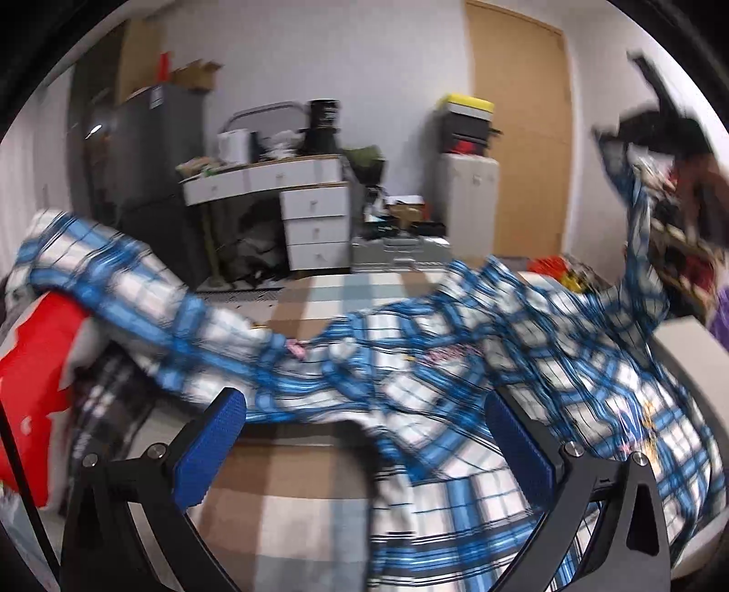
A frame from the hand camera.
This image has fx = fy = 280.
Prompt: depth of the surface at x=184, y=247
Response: 1.39 m.

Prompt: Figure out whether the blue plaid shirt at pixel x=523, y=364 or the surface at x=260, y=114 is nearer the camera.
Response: The blue plaid shirt at pixel x=523, y=364.

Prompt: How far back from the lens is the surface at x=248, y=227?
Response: 1.69 m.

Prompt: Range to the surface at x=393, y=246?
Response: 1.22 m.

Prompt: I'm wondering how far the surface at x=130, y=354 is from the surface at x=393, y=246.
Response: 1.15 m.

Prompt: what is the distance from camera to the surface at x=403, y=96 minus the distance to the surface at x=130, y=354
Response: 1.22 m.

